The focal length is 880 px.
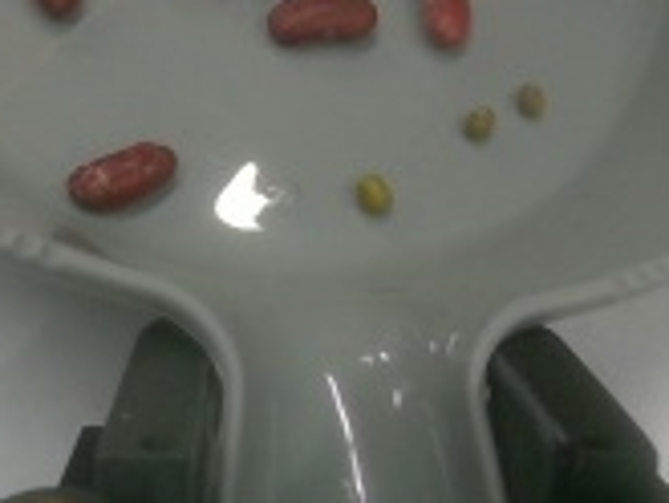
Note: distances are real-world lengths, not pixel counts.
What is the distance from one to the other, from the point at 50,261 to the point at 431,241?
61 mm

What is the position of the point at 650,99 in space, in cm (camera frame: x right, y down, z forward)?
(5.2, -2.5, 15.2)

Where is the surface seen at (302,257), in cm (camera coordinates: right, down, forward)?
(-0.5, 0.1, 11.8)

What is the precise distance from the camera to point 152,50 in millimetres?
133

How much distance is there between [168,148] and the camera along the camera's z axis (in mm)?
123

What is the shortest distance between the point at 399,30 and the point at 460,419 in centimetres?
8.6

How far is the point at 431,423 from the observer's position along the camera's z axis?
8.5cm

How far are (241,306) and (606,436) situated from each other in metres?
0.042

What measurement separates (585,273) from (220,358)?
1.88 inches

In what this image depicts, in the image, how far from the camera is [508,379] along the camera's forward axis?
0.276 ft

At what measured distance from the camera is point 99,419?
0.119 meters

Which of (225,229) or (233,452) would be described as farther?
(225,229)

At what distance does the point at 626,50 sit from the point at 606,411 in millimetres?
101

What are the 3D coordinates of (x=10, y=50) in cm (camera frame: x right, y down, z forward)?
(-4.7, -2.9, 12.5)

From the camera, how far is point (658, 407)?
143 millimetres

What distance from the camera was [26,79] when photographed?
12.2 centimetres

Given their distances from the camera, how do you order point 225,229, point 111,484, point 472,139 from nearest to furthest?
point 111,484 < point 225,229 < point 472,139

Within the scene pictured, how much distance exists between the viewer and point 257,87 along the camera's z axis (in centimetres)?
13.5

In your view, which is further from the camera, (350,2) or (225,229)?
(350,2)

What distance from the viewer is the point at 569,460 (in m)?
0.072

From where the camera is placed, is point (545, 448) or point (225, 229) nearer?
point (545, 448)

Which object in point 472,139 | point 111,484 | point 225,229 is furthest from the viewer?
point 472,139

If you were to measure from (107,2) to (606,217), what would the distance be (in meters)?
0.080
